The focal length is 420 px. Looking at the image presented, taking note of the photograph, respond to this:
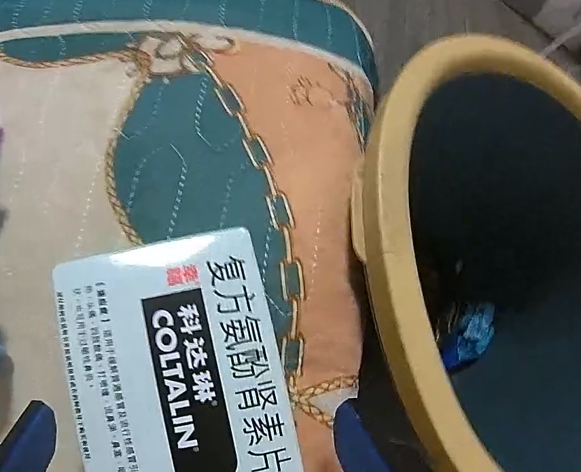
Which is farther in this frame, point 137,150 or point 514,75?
point 514,75

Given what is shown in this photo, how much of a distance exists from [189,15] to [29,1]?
9.7 centimetres

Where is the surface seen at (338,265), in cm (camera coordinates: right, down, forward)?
(1.9, 1.1, 16.4)

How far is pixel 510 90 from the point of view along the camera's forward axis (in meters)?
0.224

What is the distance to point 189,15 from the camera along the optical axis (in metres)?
0.189

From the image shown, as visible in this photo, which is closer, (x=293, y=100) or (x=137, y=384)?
(x=137, y=384)

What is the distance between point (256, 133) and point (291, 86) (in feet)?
0.108

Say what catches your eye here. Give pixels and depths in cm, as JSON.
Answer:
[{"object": "yellow bin", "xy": [387, 263], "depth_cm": 14.1}]

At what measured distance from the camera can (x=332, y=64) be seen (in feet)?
0.660

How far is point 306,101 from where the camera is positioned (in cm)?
18.9

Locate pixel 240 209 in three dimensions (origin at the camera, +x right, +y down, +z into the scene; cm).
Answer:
(-2.0, -1.0, 16.4)

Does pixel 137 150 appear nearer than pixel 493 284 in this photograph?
Yes

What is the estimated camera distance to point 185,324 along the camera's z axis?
125 mm

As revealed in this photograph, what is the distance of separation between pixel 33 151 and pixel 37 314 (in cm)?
7.6

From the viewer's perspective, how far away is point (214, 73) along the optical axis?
7.21 inches

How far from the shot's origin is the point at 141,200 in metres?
0.159

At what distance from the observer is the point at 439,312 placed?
393mm

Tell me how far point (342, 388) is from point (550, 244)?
0.848 ft
